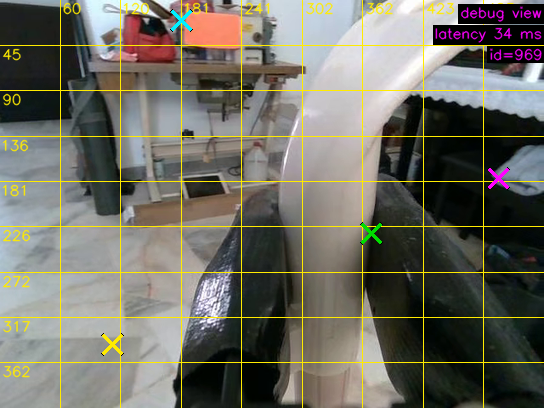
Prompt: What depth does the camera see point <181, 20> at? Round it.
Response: It's roughly 59 in from the lens.

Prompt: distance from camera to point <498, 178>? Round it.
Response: The depth is 45 in.

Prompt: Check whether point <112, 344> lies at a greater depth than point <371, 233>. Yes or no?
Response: yes

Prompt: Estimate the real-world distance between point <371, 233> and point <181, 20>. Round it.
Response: They're about 66 in apart.

